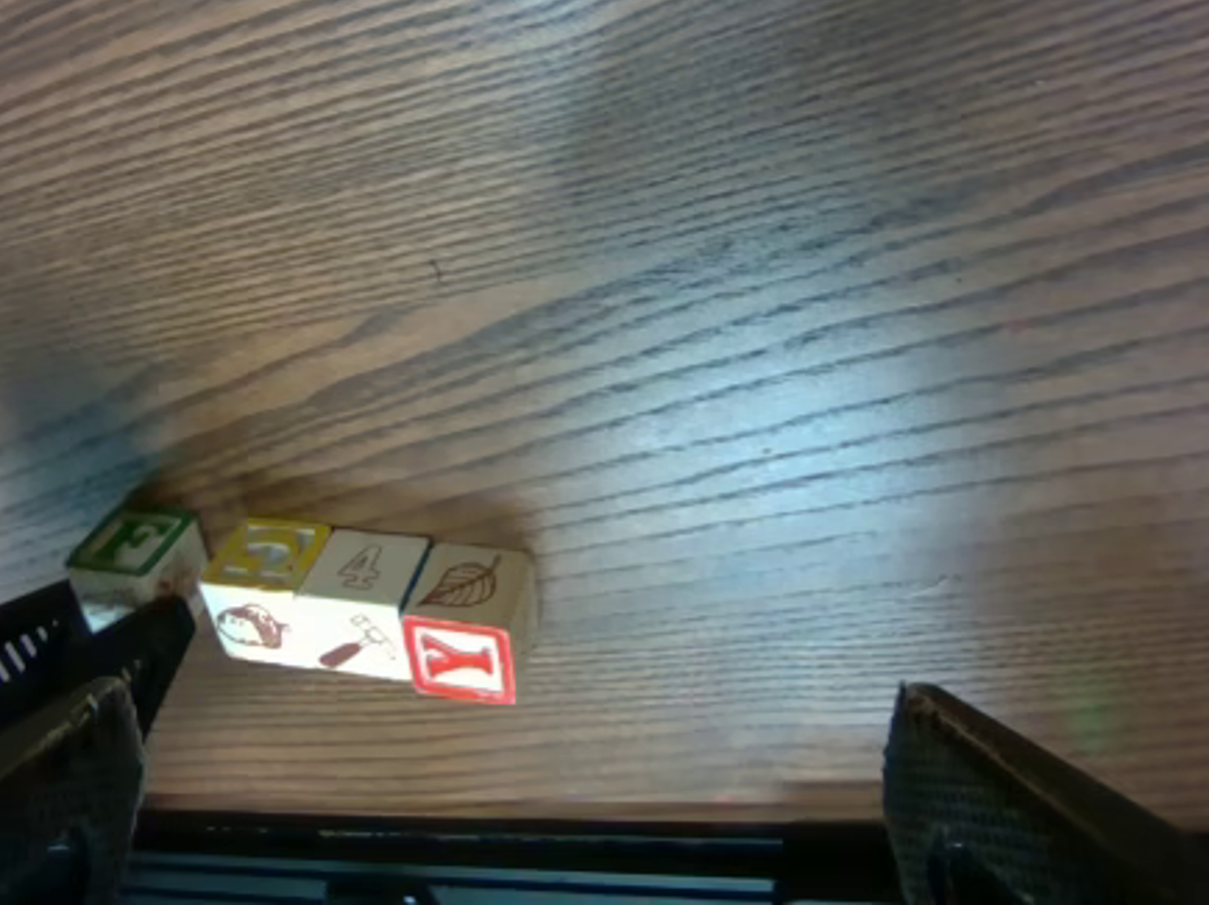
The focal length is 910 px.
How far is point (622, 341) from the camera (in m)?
0.212
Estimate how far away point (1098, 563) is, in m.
0.213
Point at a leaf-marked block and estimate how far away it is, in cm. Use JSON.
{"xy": [474, 597], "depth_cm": 24.4}
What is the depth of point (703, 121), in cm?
18.1
